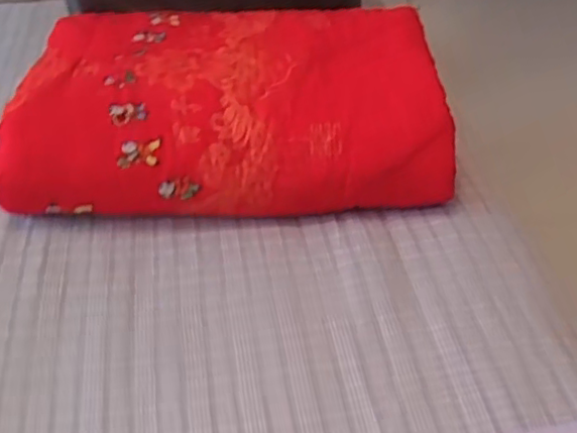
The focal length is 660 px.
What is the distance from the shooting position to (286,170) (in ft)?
2.56

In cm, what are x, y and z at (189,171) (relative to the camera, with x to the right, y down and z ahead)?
(-11.8, -5.4, 77.4)

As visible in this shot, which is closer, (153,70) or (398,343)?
(398,343)

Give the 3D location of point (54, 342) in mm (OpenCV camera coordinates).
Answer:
(-248, 134, 688)

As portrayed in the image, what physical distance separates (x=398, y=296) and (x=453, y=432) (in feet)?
0.52

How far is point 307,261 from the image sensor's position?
783mm

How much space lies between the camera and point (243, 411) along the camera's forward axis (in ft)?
2.08

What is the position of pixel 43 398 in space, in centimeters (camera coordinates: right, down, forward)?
(-24.3, 18.1, 64.5)

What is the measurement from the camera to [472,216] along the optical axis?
82.4 cm

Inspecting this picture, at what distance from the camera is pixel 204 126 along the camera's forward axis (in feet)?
2.60

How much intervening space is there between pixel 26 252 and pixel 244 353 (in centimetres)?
30.9

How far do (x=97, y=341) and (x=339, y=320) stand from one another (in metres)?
0.26

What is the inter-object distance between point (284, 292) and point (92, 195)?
25.3 centimetres

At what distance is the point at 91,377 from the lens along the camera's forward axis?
660 millimetres

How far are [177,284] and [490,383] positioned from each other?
34.9 cm

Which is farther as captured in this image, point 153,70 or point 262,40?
point 262,40

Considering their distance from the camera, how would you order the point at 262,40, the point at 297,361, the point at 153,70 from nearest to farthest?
the point at 297,361, the point at 153,70, the point at 262,40

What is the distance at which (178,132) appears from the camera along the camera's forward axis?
0.79 m

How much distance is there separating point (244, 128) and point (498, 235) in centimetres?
33.3

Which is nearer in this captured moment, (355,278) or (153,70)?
(355,278)

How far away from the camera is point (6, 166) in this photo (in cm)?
72.7

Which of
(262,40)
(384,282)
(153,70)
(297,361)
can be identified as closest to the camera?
(297,361)

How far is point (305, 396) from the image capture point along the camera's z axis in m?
0.65
